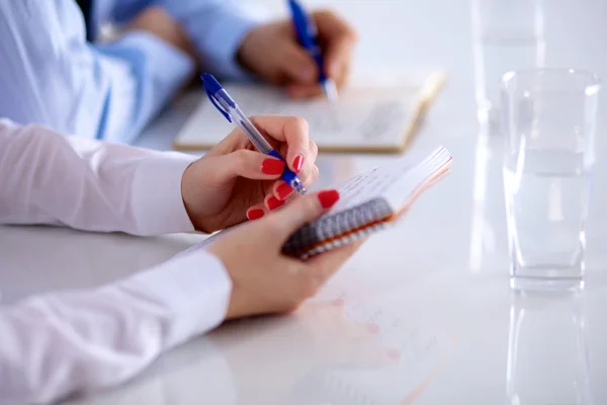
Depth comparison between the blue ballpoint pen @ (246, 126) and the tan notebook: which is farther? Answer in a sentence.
The tan notebook is further away.

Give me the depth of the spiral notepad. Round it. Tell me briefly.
Roughly 36 in.

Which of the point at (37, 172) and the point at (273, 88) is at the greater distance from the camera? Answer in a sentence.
I'd go with the point at (273, 88).

